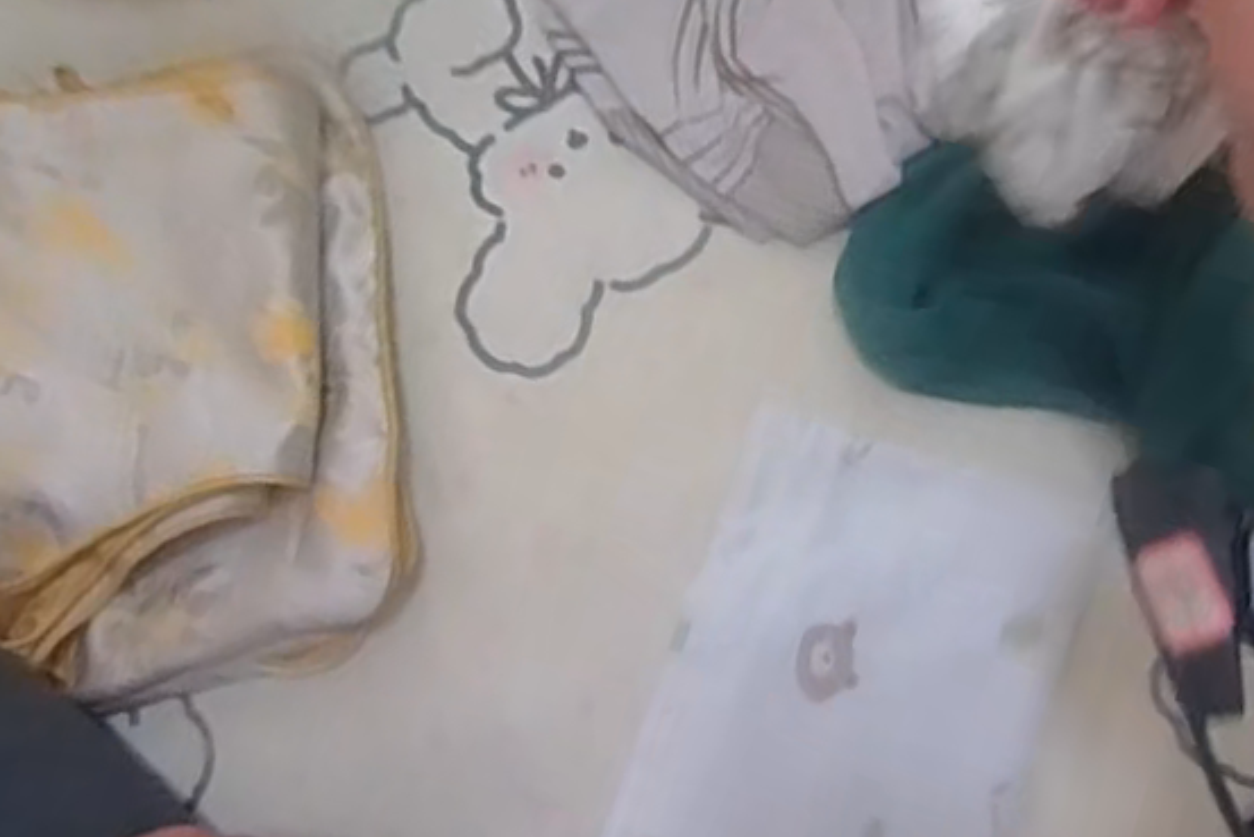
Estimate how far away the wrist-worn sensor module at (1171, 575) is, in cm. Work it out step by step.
Endpoints: (1159, 461), (1228, 718)
True span: about 7.3 cm
Apparent span = sqrt((1228 - 1159)^2 + (718 - 461)^2) = 266 px
Focal length: about 1290 px
Distance from the camera = focal length * true span / apparent span = 1290 * 7.3 / 266 = 35.4 cm
